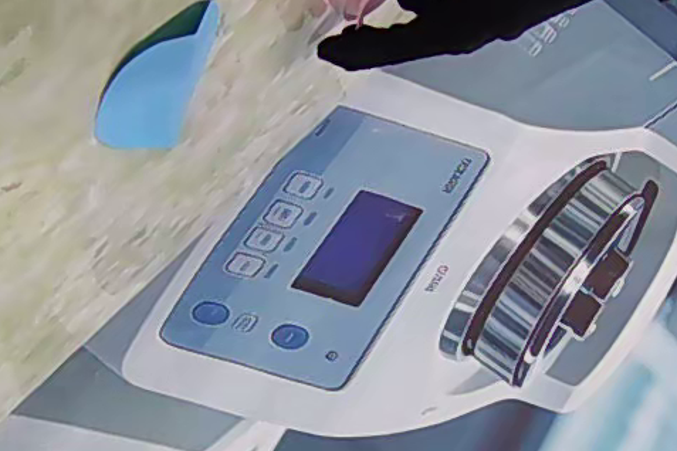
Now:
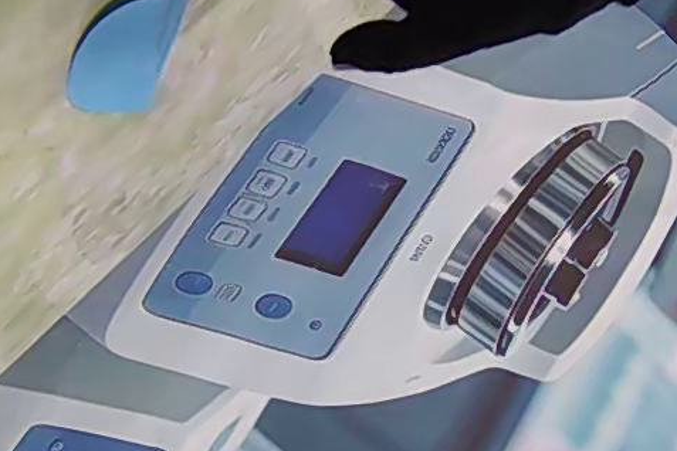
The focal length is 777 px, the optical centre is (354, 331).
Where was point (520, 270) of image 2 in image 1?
[535, 300]
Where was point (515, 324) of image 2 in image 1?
[532, 354]
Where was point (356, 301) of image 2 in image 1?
[372, 331]
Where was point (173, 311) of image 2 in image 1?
[190, 341]
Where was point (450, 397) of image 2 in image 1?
[467, 430]
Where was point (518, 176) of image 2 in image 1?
[533, 206]
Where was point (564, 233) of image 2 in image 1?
[579, 263]
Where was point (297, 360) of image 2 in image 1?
[313, 391]
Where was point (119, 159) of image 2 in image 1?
[142, 193]
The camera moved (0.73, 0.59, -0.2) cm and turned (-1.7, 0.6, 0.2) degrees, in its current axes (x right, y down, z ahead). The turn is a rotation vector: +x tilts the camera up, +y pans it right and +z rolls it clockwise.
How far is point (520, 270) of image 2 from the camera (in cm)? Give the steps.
In image 1: (535, 300)
Lens distortion: small
Corrected for the turn = (535, 300) rotated by (1.7, -0.6, -0.2) degrees = (527, 276)
Shift in x = 527 - 520 = 7 px, too small to triangulate
Depth by eye ≈ 75.7 cm
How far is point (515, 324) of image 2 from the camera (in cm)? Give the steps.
In image 1: (532, 354)
Lens distortion: small
Corrected for the turn = (532, 354) rotated by (1.7, -0.6, -0.2) degrees = (523, 330)
Shift in x = 523 - 515 = 8 px, too small to triangulate
Depth by eye ≈ 73.3 cm
